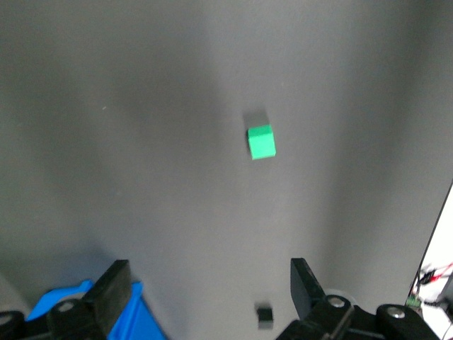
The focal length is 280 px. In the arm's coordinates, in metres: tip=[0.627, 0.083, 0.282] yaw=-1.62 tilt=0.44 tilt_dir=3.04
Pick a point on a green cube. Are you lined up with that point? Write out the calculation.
Green cube: pixel (262, 143)
Where the gripper would land: (225, 118)
Offset right in the image ≈ 0.053 m
Offset up in the image ≈ -0.025 m
Image right, in the arm's axes = (cos(yaw), sin(yaw)) = (cos(-1.62), sin(-1.62)) = (-0.049, -0.999)
Image up, in the arm's axes = (-sin(yaw), cos(yaw)) = (0.999, -0.049)
Move = offset right × image right + offset up × image up = 0.053 × (-0.049, -0.999) + (-0.025) × (0.999, -0.049) = (-0.028, -0.052) m
Target = tip + move = (0.627, 0.083) + (-0.028, -0.052) = (0.599, 0.031) m
Length of the move = √((-0.028)² + (-0.052)²) = 0.059 m
Lined up (within 0.02 m)? 0.059 ≥ 0.02, so no
